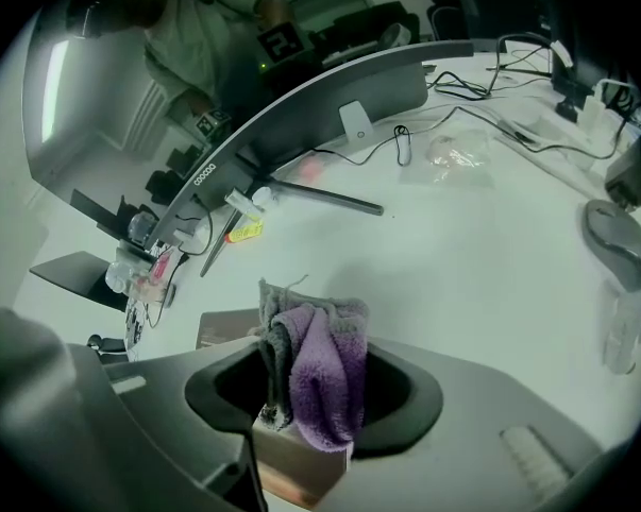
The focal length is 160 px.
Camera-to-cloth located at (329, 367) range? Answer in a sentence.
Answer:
The depth is 66 millimetres.
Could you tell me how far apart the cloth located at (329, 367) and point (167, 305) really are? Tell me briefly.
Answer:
Estimated: 484 millimetres.
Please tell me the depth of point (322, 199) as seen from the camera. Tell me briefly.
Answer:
Somewhere near 186 millimetres.
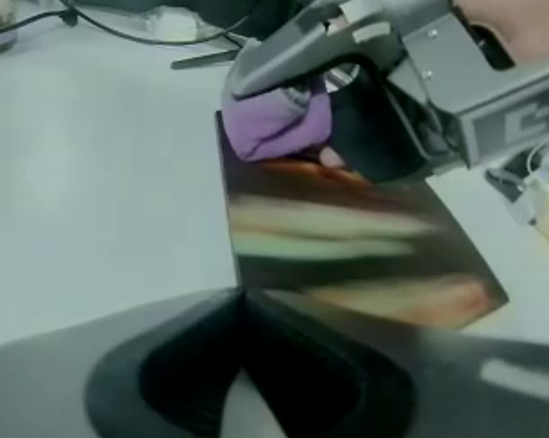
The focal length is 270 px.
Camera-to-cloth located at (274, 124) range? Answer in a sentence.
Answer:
The depth is 163 millimetres.
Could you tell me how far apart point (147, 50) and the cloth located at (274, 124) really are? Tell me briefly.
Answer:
Estimated: 211 millimetres.
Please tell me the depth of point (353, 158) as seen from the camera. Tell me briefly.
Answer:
Somewhere near 177 millimetres.
